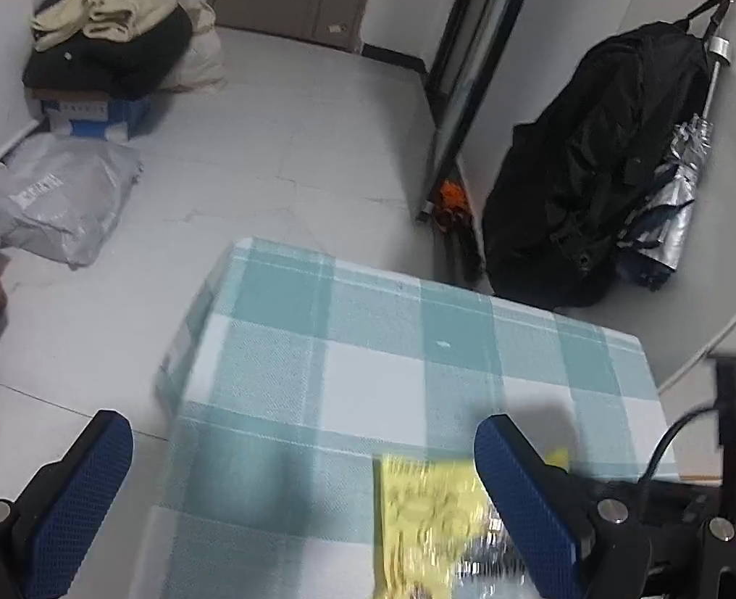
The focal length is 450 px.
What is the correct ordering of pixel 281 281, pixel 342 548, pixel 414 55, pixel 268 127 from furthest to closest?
pixel 414 55
pixel 268 127
pixel 281 281
pixel 342 548

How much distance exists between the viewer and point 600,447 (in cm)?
33.4

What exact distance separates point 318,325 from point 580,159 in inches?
14.95

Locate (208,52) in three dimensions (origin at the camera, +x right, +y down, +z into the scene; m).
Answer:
(-0.508, -0.840, 1.274)

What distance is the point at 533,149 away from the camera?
61.5cm

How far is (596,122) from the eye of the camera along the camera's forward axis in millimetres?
450

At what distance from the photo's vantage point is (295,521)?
230mm

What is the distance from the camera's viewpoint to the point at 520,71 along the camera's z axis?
99.3 centimetres

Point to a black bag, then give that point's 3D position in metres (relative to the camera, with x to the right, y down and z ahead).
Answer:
[599,161], at (0.280, -0.160, 0.463)

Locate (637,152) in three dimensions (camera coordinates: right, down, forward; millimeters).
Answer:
(327, -170, 442)

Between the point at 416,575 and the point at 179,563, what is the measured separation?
134 millimetres

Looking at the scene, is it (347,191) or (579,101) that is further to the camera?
(347,191)

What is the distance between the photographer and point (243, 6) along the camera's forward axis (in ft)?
6.493

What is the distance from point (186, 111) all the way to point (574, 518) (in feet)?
4.980

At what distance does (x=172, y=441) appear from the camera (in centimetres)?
23.5

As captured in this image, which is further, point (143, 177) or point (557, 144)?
point (143, 177)

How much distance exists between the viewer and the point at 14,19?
66.2 cm
